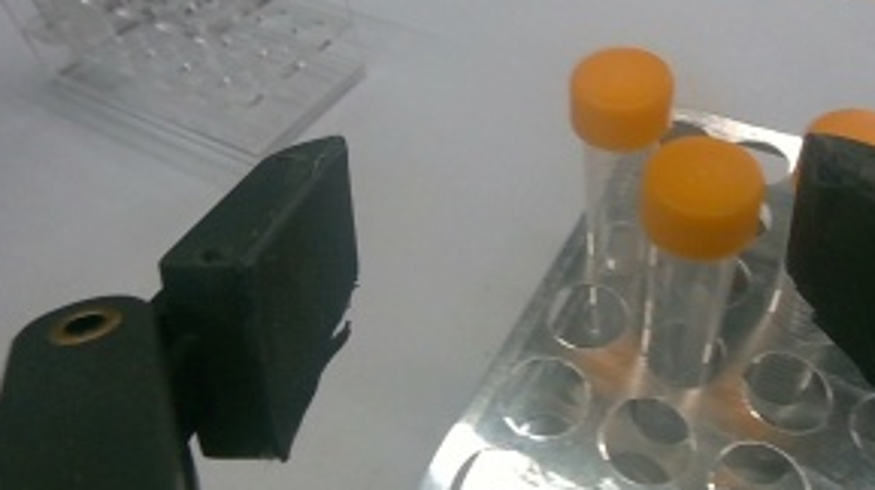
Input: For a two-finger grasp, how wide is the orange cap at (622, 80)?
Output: 19 mm.
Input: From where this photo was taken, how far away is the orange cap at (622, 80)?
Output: 130 mm.
